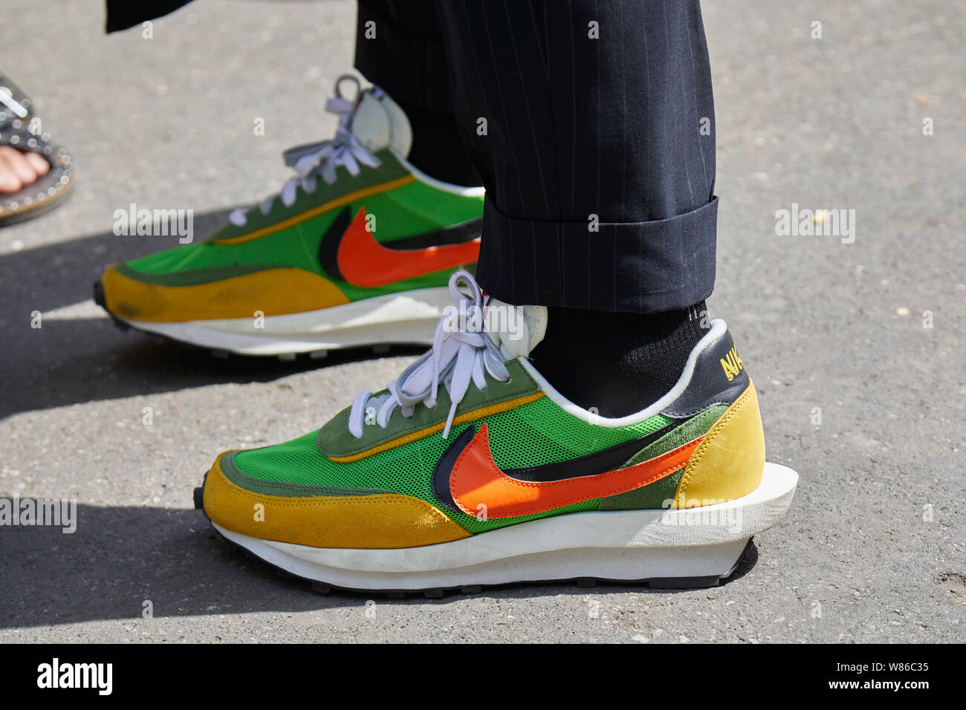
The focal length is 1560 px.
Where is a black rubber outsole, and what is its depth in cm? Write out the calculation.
Location: (476, 590)
Opposite edges: (218, 535), (727, 578)
Size in pixels = sqrt((727 - 218)^2 + (578 - 535)^2) = 511 px
Physical size: about 26.7 cm
Depth = focal length * physical size / size in pixels = 1560 * 26.7 / 511 = 81.5 cm
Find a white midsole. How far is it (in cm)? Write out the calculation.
Location: (557, 546)
Opposite edges: (234, 541), (785, 512)
Size in pixels = sqrt((785 - 234)^2 + (541 - 512)^2) = 552 px
Physical size: about 28.5 cm
Depth = focal length * physical size / size in pixels = 1560 * 28.5 / 552 = 80.5 cm
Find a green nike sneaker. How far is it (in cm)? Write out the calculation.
Location: (509, 475)
Opposite edges: (195, 494), (789, 471)
Size in pixels = sqrt((789 - 195)^2 + (494 - 471)^2) = 594 px
Physical size: about 30.5 cm
Depth = focal length * physical size / size in pixels = 1560 * 30.5 / 594 = 80.1 cm
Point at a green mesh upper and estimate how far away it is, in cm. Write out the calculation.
Location: (420, 455)
Opposite edges: (242, 471), (667, 420)
Size in pixels = sqrt((667 - 242)^2 + (471 - 420)^2) = 428 px
Physical size: about 22.0 cm
Depth = focal length * physical size / size in pixels = 1560 * 22.0 / 428 = 80.2 cm
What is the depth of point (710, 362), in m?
0.780
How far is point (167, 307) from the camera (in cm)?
104.2
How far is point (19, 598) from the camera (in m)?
0.826
